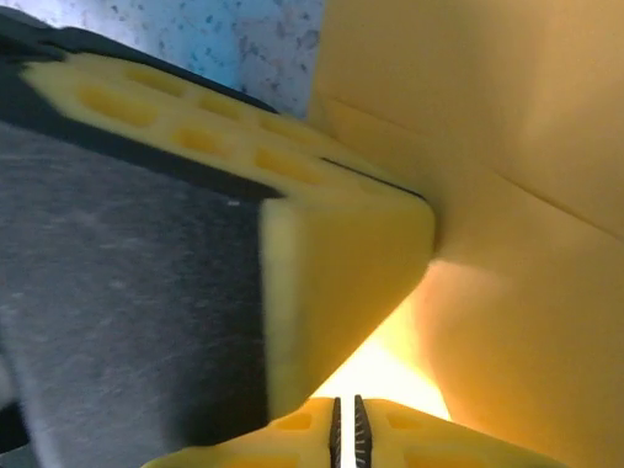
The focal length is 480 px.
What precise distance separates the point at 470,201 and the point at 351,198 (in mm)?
27

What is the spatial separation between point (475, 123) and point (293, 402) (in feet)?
0.17

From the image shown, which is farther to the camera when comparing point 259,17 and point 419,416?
point 259,17

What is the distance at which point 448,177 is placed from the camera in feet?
0.27

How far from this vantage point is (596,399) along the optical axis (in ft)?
0.25

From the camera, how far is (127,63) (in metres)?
0.08

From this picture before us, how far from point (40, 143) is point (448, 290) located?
6.9 cm

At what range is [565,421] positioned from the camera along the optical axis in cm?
8.1

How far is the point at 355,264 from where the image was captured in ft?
0.22

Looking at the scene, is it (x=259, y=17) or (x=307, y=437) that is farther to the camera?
(x=259, y=17)

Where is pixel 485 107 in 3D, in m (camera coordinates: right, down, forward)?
(0.027, -0.020, 0.074)

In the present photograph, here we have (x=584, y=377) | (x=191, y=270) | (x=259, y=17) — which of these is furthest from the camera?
(x=259, y=17)

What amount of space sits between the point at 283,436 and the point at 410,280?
1.30 inches

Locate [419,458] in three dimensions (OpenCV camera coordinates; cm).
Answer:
(1.5, 3.2, 6.8)

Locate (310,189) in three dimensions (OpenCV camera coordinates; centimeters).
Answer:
(0.0, -0.6, 6.2)

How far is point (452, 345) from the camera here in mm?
93

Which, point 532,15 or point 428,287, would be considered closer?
point 532,15

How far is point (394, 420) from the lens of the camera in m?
0.08

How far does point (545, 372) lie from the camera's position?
8.1 cm

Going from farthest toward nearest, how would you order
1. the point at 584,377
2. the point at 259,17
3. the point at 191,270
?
the point at 259,17 → the point at 584,377 → the point at 191,270

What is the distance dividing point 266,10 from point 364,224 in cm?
5.9

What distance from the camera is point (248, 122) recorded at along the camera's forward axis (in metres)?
0.08

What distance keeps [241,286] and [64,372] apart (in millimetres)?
24
